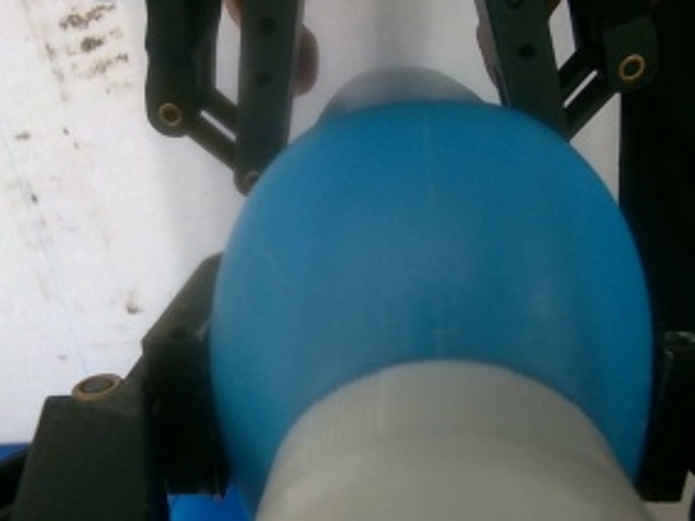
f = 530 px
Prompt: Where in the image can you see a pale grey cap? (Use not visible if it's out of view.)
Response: (458, 465)

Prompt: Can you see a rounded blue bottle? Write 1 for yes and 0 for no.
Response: 1

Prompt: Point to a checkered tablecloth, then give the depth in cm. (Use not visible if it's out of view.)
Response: not visible

